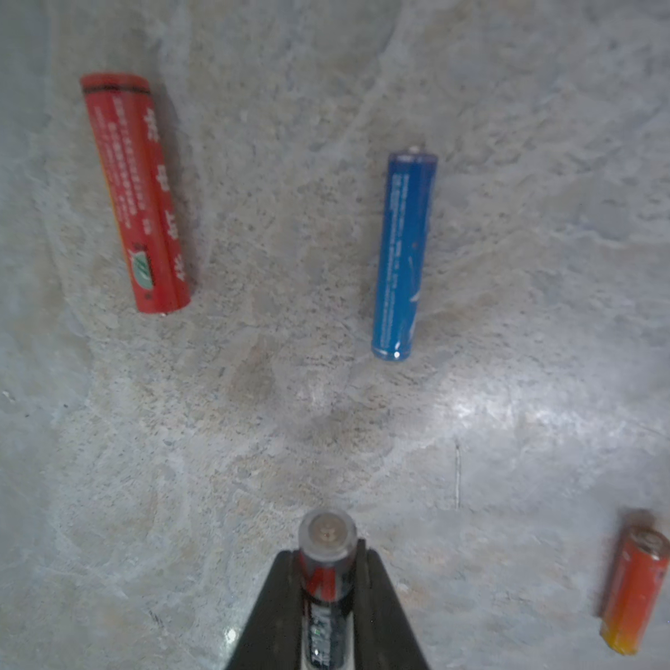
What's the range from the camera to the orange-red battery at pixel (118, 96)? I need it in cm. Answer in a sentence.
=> Along the camera's viewing axis, the orange-red battery at pixel (118, 96) is 8 centimeters out.
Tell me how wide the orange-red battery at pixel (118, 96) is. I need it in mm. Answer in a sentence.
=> The orange-red battery at pixel (118, 96) is roughly 13 millimeters across.
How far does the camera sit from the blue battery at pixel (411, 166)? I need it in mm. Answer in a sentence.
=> The blue battery at pixel (411, 166) lies at roughly 73 millimeters from the camera.
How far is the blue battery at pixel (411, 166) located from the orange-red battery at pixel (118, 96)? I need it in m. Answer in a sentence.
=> The blue battery at pixel (411, 166) and the orange-red battery at pixel (118, 96) sit about 0.06 meters from each other.
